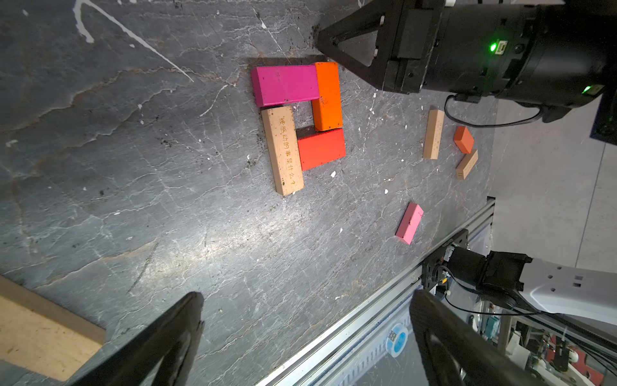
What advance is still needed to bring the fingertips level with the magenta brick located at <285, 85>? 14.3 cm
What advance is still needed to bring the fingertips level with the orange brick located at <327, 96>? 16.9 cm
how far left or right do the fingers have to go to be in line with the magenta brick located at <285, 85> left: 1.9 cm
